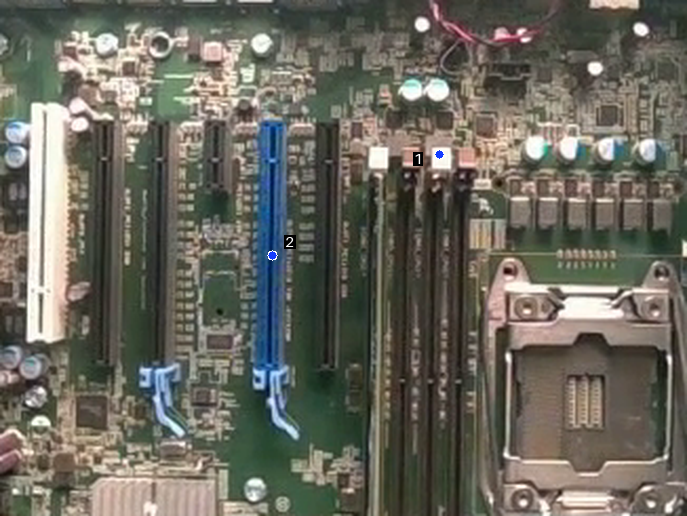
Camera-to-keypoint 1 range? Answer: 29.0 centimetres
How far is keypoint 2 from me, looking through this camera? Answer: 30.4 centimetres
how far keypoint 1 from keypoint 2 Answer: 7.0 centimetres
